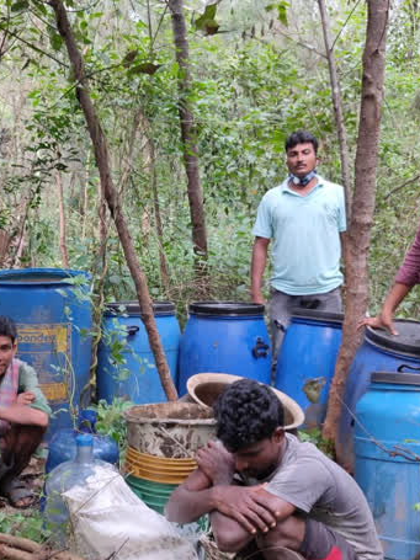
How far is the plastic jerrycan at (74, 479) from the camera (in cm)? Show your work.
Opposite edges: (98, 436), (43, 526)
Real size ≈ 37.2 cm
Size in pixels = √((98 − 43)² + (526 − 436)²) = 105 px
Focal length ≈ 660 px
Depth = focal length × real size ÷ size in pixels = 660 × 37.2 ÷ 105 = 233.8 cm
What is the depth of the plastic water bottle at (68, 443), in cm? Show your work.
Opposite edges: (47, 448), (118, 449)
Real size ≈ 30.0 cm
Size in pixels = √((118 − 47)² + (449 − 448)²) = 71 px
Depth = focal length × real size ÷ size in pixels = 660 × 30.0 ÷ 71 = 278.9 cm
